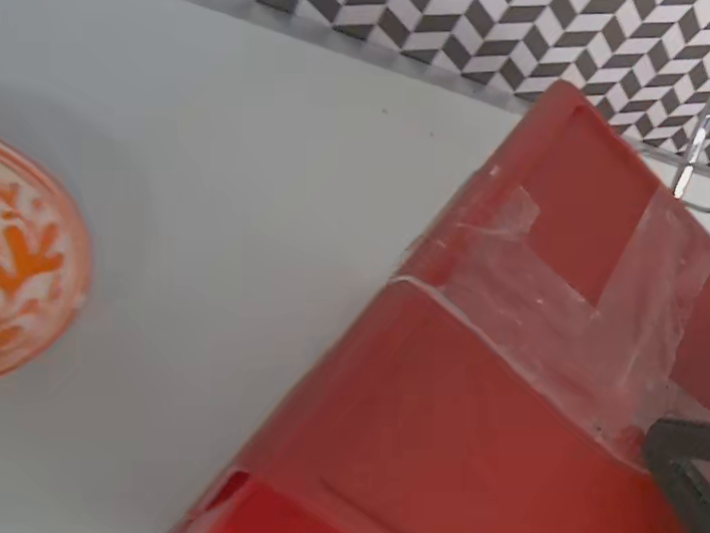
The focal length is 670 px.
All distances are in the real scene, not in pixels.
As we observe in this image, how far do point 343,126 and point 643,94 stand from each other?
29.7 centimetres

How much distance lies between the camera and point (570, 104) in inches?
11.69

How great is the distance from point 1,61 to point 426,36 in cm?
26.6

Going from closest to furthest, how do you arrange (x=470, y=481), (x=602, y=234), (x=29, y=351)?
1. (x=470, y=481)
2. (x=602, y=234)
3. (x=29, y=351)

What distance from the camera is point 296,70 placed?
538mm

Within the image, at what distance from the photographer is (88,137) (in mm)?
464

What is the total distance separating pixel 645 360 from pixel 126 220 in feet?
0.989

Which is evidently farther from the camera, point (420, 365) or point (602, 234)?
point (602, 234)

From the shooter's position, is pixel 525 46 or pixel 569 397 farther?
pixel 525 46

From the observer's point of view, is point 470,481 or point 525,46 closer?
point 470,481

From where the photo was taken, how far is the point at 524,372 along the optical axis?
23.7 cm

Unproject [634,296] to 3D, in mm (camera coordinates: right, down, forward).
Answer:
(114, 11, 269)

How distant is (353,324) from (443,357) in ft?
0.097

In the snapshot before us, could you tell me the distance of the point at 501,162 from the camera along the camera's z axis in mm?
271

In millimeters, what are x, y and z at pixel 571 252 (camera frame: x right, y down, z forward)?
(85, -6, 267)

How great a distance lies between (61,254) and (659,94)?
50.2cm

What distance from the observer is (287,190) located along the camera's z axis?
494mm

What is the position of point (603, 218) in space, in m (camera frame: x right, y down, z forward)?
(0.104, -0.021, 0.280)

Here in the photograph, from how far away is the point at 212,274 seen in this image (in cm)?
45.4

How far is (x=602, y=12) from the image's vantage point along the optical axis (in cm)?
54.3

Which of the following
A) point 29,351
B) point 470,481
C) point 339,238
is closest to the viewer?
point 470,481

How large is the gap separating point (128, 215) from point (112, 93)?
72 millimetres

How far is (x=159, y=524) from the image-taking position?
15.55 inches
